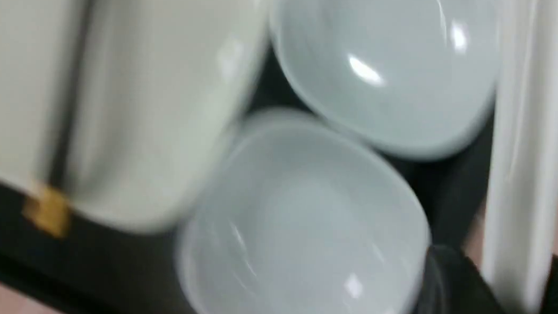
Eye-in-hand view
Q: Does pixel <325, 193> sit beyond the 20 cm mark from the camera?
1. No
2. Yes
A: 2.
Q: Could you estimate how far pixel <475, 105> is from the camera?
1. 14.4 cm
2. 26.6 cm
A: 2.
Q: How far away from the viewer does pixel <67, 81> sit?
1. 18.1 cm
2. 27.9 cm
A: 2.
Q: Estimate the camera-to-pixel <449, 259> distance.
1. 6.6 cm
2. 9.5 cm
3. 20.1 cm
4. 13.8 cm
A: 2.
